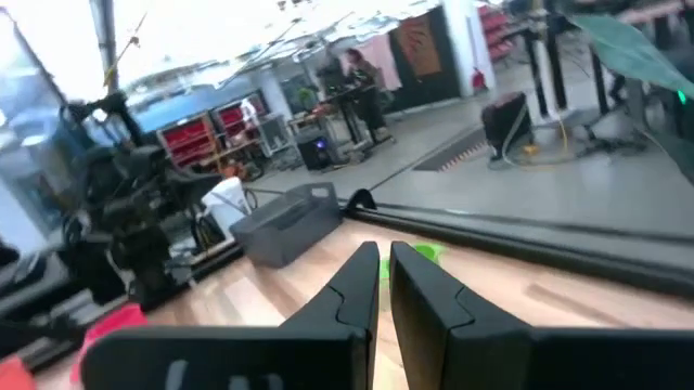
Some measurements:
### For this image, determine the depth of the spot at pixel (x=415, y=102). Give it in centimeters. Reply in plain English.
The spot at pixel (x=415, y=102) appears at a camera distance of 568.6 centimeters.

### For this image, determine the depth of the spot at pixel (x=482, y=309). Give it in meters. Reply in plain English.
The spot at pixel (x=482, y=309) has a depth from the camera of 0.065 meters.

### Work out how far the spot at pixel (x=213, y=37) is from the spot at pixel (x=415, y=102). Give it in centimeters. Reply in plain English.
The vector from the spot at pixel (x=213, y=37) to the spot at pixel (x=415, y=102) has a length of 312.9 centimeters.

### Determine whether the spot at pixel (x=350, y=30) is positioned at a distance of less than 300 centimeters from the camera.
Nope

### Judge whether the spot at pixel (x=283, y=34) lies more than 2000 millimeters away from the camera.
Yep

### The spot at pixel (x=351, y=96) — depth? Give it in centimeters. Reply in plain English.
The spot at pixel (x=351, y=96) sits 554.2 centimeters from the camera.

